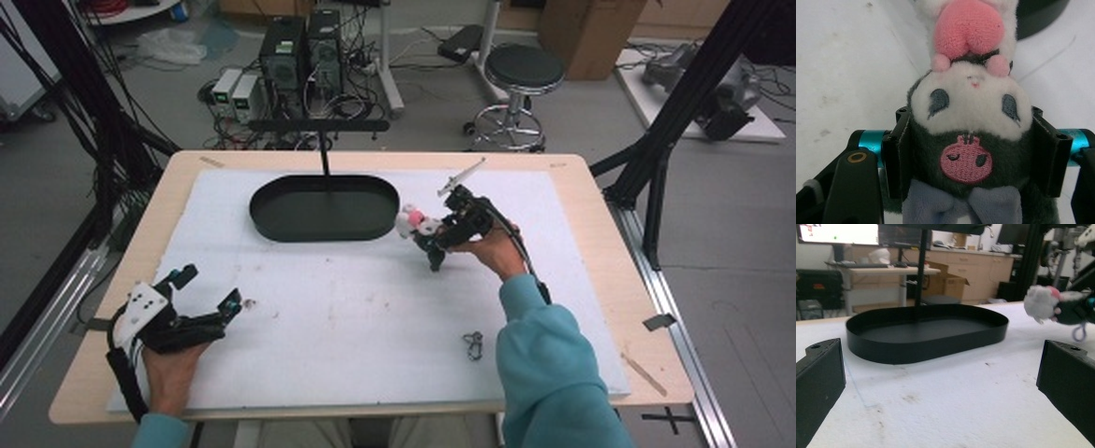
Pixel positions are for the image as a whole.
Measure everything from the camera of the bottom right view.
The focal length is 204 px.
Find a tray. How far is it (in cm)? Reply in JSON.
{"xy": [928, 333], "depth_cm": 36.3}
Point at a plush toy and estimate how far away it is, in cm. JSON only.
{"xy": [1048, 305], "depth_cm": 33.5}
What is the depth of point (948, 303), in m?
1.435
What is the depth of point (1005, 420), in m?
0.183
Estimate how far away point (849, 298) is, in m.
1.752
